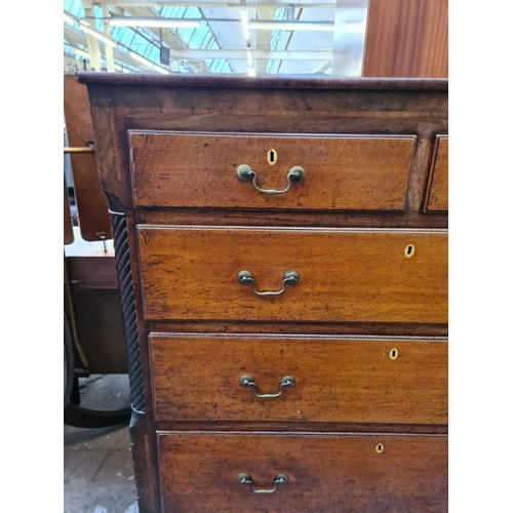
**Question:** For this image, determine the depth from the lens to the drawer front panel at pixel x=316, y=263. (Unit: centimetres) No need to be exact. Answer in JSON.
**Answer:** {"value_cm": 77}

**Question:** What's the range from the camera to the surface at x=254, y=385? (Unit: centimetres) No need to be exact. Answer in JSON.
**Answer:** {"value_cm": 84}

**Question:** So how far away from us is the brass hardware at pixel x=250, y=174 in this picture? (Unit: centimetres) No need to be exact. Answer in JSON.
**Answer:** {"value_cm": 72}

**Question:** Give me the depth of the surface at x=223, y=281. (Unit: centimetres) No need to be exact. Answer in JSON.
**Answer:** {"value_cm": 78}

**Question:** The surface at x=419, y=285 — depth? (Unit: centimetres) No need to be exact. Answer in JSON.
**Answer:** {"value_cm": 78}

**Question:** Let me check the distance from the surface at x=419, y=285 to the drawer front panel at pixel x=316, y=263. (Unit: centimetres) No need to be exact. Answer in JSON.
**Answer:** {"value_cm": 21}

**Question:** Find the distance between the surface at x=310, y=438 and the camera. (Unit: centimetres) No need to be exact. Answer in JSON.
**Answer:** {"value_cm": 88}

